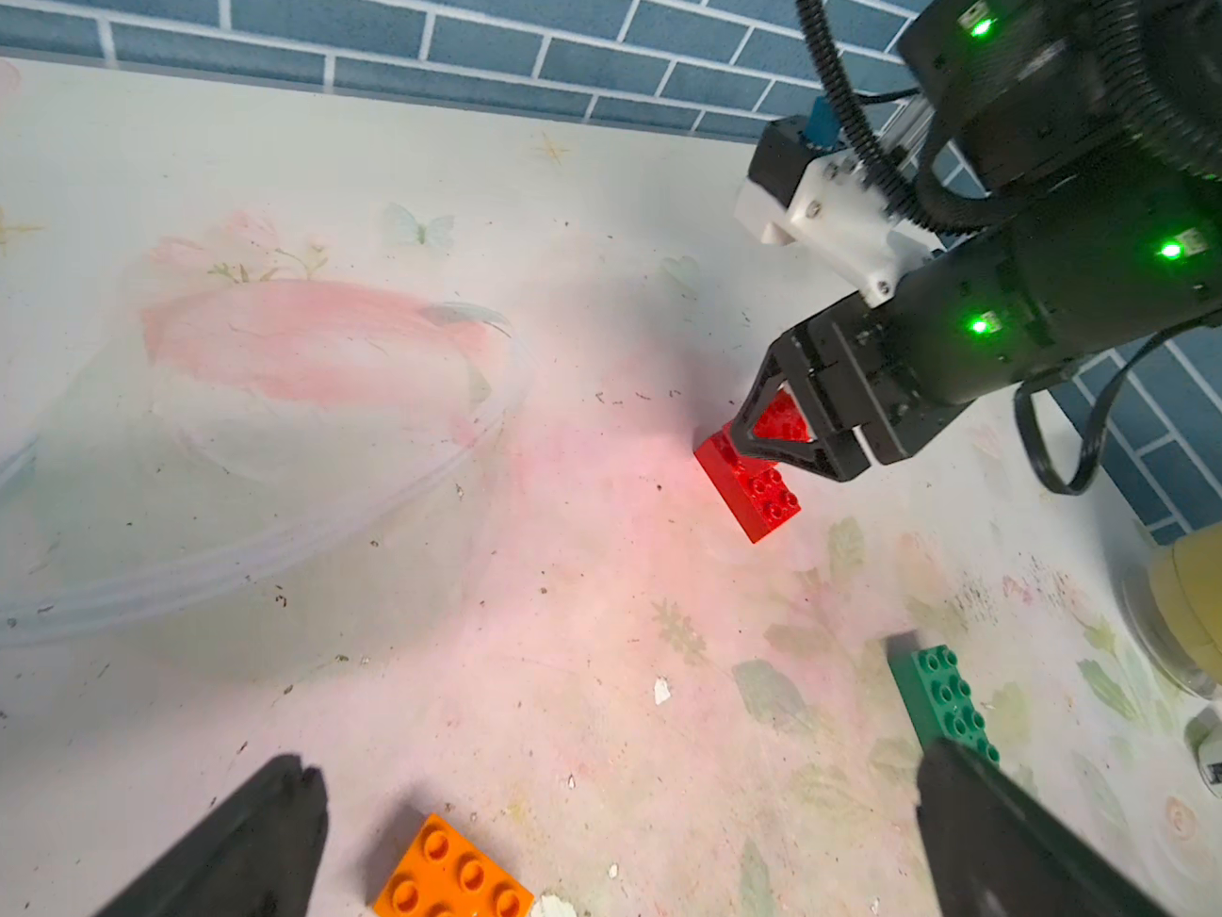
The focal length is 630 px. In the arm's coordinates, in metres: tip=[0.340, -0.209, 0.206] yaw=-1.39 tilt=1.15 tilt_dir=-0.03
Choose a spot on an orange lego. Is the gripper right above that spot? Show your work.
Orange lego: pixel (448, 888)
Spot straight below the gripper: (410, 840)
Offset right in the picture ~ 0.015 m
Offset up in the picture ~ -0.013 m
Picture right, in the arm's axes = (cos(yaw), sin(yaw)) = (cos(-1.39), sin(-1.39)) = (0.180, -0.984)
Picture up, in the arm's axes = (-sin(yaw), cos(yaw)) = (0.984, 0.180)
Move = offset right * picture right + offset up * picture up = 0.015 * (0.180, -0.984) + (-0.013) * (0.984, 0.180) = (-0.010, -0.017) m
New position = tip + move = (0.340, -0.209) + (-0.010, -0.017) = (0.330, -0.226) m
Length of the move = sqrt((-0.010)**2 + (-0.017)**2) = 0.01972 m
Lined up (within 0.02 m)? 0.01972 < 0.02, so yes
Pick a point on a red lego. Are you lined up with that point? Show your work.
Red lego: pixel (749, 483)
Spot straight below the gripper: (410, 840)
Offset right in the picture ~ 0.159 m
Offset up in the picture ~ 0.165 m
Picture right, in the arm's axes = (cos(yaw), sin(yaw)) = (cos(-1.39), sin(-1.39)) = (0.180, -0.984)
Picture up, in the arm's axes = (-sin(yaw), cos(yaw)) = (0.984, 0.180)
Move = offset right * picture right + offset up * picture up = 0.159 * (0.180, -0.984) + 0.165 * (0.984, 0.180) = (0.191, -0.127) m
New position = tip + move = (0.340, -0.209) + (0.191, -0.127) = (0.531, -0.336) m
Length of the move = sqrt(0.191**2 + (-0.127)**2) = 0.229 m
Lined up (within 0.02 m)? 0.229 >= 0.02, so no
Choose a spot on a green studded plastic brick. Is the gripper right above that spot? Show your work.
Green studded plastic brick: pixel (937, 695)
Spot straight below the gripper: (410, 840)
Offset right in the picture ~ 0.270 m
Offset up in the picture ~ 0.069 m
Picture right, in the arm's axes = (cos(yaw), sin(yaw)) = (cos(-1.39), sin(-1.39)) = (0.180, -0.984)
Picture up, in the arm's axes = (-sin(yaw), cos(yaw)) = (0.984, 0.180)
Move = offset right * picture right + offset up * picture up = 0.270 * (0.180, -0.984) + 0.069 * (0.984, 0.180) = (0.116, -0.253) m
New position = tip + move = (0.340, -0.209) + (0.116, -0.253) = (0.456, -0.462) m
Length of the move = sqrt(0.116**2 + (-0.253)**2) = 0.278 m
Lined up (within 0.02 m)? 0.278 >= 0.02, so no
